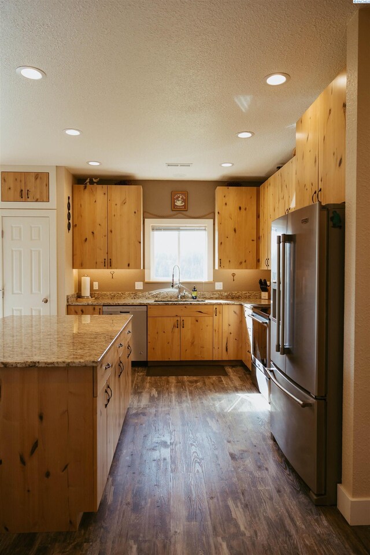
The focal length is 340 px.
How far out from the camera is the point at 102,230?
4809 millimetres

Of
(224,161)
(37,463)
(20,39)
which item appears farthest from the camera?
(224,161)

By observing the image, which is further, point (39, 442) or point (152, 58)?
point (152, 58)

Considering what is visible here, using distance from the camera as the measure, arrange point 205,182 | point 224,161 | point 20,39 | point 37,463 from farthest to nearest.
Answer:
point 205,182 → point 224,161 → point 20,39 → point 37,463

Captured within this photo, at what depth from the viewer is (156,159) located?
13.6 feet

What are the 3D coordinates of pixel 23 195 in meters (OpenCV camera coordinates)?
(-2.11, -1.08, 4.41)

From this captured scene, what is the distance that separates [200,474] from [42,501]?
98cm

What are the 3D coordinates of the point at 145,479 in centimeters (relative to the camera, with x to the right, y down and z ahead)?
(-25, 127, 213)

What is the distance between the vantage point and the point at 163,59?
6.95 ft

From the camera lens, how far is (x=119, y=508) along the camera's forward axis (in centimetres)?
186

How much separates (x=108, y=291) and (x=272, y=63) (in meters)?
3.77

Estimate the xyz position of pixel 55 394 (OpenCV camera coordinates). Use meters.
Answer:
(-0.63, 0.57, 1.63)

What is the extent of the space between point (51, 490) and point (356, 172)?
2.20 meters

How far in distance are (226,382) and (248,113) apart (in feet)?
9.47

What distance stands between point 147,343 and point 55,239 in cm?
184

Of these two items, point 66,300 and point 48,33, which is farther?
point 66,300

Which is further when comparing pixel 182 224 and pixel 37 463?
pixel 182 224

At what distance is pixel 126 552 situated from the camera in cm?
156

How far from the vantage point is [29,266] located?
4469 mm

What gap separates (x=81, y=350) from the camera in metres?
1.79

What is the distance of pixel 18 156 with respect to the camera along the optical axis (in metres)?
4.07

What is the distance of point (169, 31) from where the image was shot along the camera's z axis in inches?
73.4

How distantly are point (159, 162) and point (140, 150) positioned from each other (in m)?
0.49
